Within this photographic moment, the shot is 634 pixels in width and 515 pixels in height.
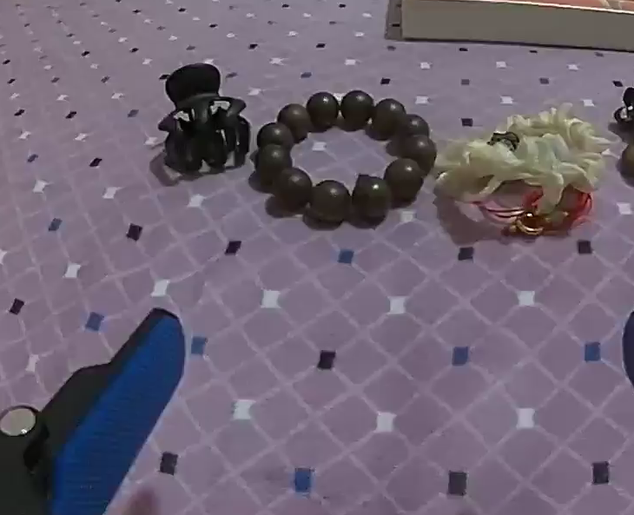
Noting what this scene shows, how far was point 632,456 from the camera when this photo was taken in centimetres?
15.9

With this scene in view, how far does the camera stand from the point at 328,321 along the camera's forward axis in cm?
21.7

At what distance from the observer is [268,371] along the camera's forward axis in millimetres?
207

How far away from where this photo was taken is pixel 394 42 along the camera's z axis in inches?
14.82

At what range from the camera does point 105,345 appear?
0.704ft

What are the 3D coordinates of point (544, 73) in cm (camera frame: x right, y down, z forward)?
(15.3, -12.2, 32.3)

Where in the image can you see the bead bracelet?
(344, 154)

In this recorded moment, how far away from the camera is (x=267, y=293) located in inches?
9.01

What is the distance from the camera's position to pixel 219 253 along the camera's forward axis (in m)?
0.245

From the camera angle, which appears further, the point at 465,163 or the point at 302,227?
the point at 302,227

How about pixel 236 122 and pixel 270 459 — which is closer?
pixel 270 459

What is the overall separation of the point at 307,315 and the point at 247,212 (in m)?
0.066

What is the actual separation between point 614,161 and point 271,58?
0.248m

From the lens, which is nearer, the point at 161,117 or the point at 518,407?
the point at 518,407

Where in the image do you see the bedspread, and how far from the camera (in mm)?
(401, 406), 190 mm

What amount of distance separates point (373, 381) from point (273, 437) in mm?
43

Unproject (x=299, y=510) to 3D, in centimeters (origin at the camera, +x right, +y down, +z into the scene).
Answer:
(-0.9, 8.8, 17.2)

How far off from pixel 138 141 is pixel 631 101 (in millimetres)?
295

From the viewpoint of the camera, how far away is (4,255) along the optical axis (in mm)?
253
